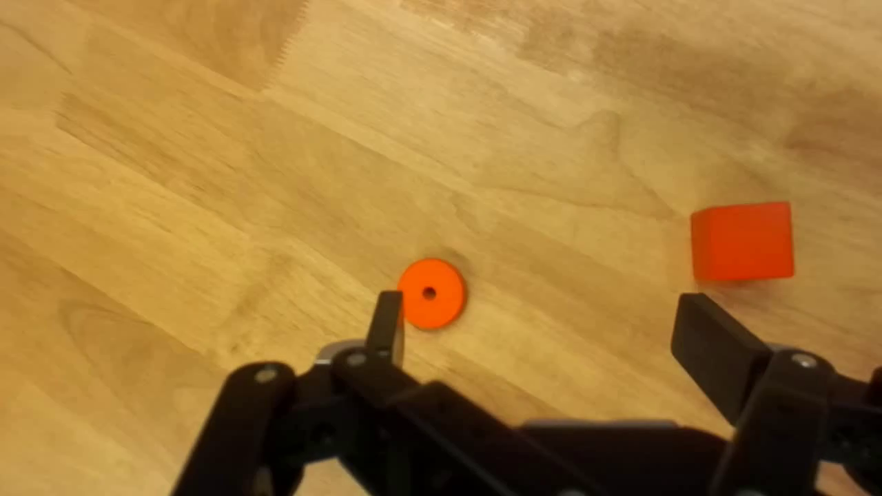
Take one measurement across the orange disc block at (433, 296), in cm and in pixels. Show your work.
Actual span ~ 3.8 cm
Opposite edges: (425, 258), (441, 328)
Apparent span = sqrt((441 - 425)**2 + (328 - 258)**2) = 72 px
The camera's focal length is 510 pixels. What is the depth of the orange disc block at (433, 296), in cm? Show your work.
Distance = focal length * actual span / apparent span = 510 * 3.8 / 72 = 26.9 cm
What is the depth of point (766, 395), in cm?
9.5
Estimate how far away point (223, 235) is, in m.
0.30
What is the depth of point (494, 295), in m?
0.27
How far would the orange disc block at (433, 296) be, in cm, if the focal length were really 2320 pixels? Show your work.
Distance = focal length * actual span / apparent span = 2320 * 3.8 / 72 = 122.4 cm
